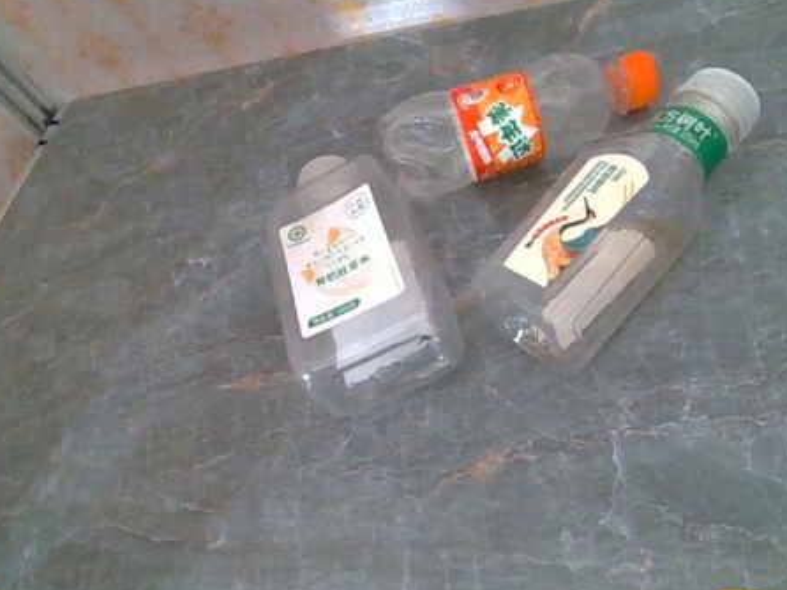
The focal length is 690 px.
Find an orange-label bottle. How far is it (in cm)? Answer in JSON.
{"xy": [498, 115], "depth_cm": 37.8}
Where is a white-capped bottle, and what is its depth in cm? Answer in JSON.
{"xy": [366, 308], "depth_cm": 35.2}
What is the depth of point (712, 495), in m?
0.29
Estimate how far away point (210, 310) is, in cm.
48.3
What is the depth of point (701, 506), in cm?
29.1
